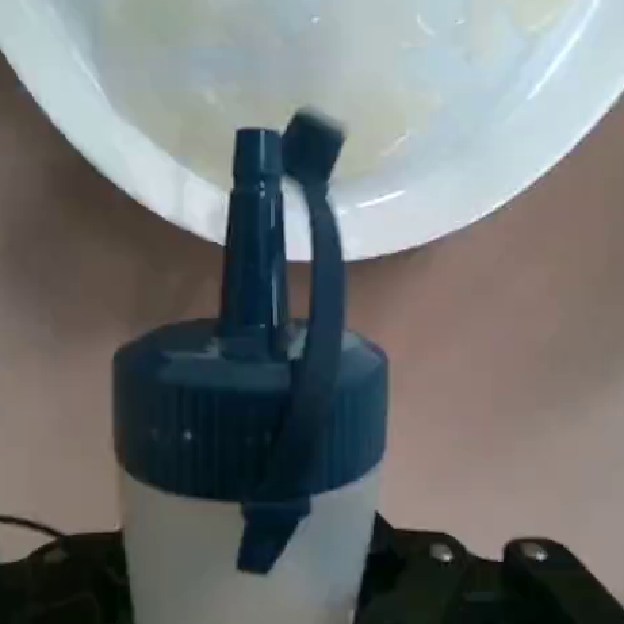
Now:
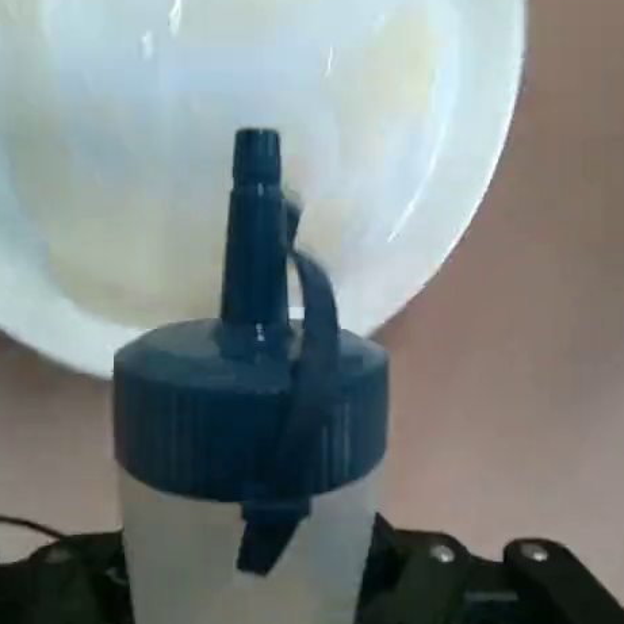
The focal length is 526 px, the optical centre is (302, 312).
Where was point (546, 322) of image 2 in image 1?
[557, 306]
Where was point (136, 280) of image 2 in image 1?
[187, 89]
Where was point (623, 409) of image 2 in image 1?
[580, 416]
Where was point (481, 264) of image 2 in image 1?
[528, 221]
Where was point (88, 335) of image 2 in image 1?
[116, 130]
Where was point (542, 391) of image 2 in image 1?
[522, 374]
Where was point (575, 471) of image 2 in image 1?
[515, 461]
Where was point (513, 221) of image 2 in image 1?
[577, 187]
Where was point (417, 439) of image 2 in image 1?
[394, 381]
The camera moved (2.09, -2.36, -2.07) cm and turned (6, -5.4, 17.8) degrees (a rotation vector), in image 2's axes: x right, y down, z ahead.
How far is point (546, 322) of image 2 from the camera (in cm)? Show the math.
In image 1: (557, 306)
Lens distortion: small
With the camera's turn undone = (557, 306) rotated by (-6, 5.4, -17.8) degrees = (613, 272)
Parallax in x = 613 − 546 = 67 px
Pixels from centre = 613 − 302 = 311 px
Depth = (focal length × move right − pixels from centre × move ahead) ÷ parallax = (526 × 2.09 − 311 × (-2.07)) ÷ 67 = (1099.34 − (-643.77)) ÷ 67 = 1743.11 ÷ 67 = 26.0 cm
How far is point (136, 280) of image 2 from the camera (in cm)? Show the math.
In image 1: (187, 89)
Lens distortion: small
With the camera's turn undone = (187, 89) rotated by (-6, 5.4, -17.8) degrees = (190, 190)
Parallax in y = 190 − 280 = -90 px
Pixels from centre = 190 − 312 = -122 px
Depth = (focal length × move down − pixels from centre × move ahead) ÷ parallax = (526 × (-2.36) − (-122) × (-2.07)) ÷ (-90) = (-1241.36 − 252.54) ÷ (-90) = -1493.9 ÷ (-90) = 16.6 cm
